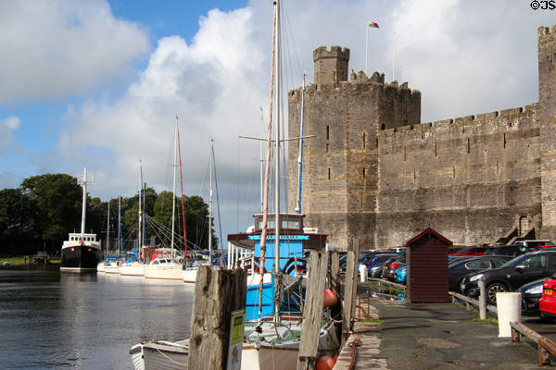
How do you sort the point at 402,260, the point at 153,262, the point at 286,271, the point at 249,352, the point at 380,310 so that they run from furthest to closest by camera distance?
1. the point at 153,262
2. the point at 402,260
3. the point at 286,271
4. the point at 380,310
5. the point at 249,352

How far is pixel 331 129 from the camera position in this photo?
52312mm

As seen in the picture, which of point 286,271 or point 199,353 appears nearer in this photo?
point 199,353

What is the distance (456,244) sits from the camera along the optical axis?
45562 millimetres

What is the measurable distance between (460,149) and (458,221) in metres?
4.90

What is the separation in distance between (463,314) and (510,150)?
1166 inches

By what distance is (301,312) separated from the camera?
14750 millimetres

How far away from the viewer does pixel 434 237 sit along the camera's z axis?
18.1 meters

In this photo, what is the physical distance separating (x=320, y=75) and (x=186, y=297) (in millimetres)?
25900

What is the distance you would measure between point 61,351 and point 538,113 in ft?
106

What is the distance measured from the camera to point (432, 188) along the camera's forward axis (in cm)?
4816

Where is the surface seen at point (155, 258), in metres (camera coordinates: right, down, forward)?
(-9.99, 5.99, 55.19)

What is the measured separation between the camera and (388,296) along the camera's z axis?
22.4 meters

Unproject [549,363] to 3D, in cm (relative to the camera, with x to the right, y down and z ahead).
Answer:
(373, 246, 930)

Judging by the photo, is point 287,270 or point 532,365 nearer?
point 532,365

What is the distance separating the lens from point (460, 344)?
11.3m

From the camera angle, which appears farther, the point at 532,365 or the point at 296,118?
the point at 296,118

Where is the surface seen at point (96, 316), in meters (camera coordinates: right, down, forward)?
(-7.04, 5.13, 26.34)

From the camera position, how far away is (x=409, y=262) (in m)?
18.1

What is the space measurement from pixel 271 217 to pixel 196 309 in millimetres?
18444

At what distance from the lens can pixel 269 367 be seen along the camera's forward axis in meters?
11.7

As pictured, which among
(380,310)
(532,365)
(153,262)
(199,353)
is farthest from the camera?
(153,262)

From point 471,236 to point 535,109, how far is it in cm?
919
